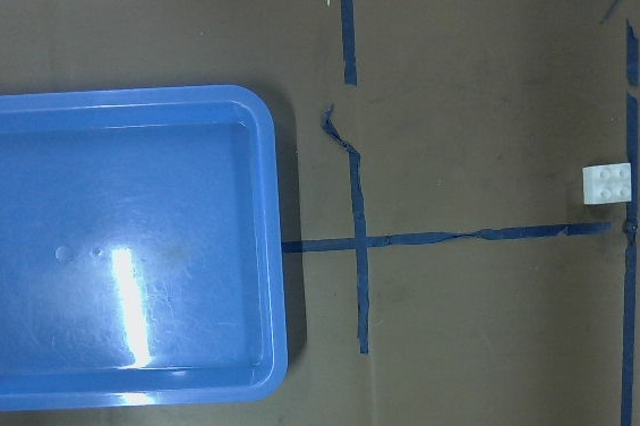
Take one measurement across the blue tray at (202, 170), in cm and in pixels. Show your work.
Real span ≈ 26.6 cm
Edge pixels: (119, 90), (132, 406)
Apparent span = √((132 − 119)² + (406 − 90)²) = 316 px
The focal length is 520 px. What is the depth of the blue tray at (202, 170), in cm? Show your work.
Distance from the camera = focal length × real span / apparent span = 520 × 26.6 / 316 = 43.8 cm
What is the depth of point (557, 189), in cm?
45.5
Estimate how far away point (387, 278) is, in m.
0.47
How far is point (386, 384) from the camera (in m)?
0.48
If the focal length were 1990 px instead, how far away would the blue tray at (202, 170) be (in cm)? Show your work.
Distance from the camera = focal length × real span / apparent span = 1990 × 26.6 / 316 = 167.5 cm
